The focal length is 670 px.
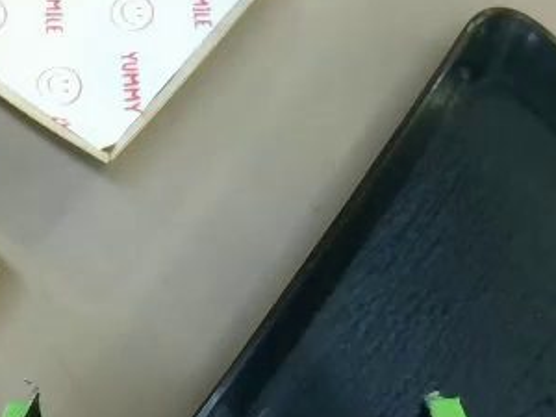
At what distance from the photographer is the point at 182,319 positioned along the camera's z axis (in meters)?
0.25

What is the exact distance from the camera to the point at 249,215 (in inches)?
10.32

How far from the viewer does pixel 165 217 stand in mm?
254

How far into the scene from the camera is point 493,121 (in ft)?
0.95

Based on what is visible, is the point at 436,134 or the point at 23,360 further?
the point at 436,134

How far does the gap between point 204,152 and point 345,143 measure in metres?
0.06

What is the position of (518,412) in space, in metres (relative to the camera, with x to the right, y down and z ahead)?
(0.103, 0.085, 0.264)

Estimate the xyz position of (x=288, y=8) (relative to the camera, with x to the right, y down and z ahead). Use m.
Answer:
(0.005, -0.087, 0.284)

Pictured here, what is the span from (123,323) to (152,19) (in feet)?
0.41

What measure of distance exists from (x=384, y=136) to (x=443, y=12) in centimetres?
7.3

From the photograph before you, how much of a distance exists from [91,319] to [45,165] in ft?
0.20

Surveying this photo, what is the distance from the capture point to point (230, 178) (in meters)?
0.26

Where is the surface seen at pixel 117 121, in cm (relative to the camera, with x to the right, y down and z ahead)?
(-6.2, -3.4, 25.7)

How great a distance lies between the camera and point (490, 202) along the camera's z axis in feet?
0.92

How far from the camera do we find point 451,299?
0.877 feet

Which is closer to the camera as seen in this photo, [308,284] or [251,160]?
[308,284]

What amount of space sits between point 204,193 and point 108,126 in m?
0.05

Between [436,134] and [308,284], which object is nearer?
[308,284]

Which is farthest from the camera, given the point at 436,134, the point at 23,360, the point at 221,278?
the point at 436,134

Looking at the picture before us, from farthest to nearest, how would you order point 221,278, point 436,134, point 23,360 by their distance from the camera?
1. point 436,134
2. point 221,278
3. point 23,360

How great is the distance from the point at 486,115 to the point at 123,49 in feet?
0.52

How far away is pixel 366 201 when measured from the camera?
25.3 cm

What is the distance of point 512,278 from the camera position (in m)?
0.28
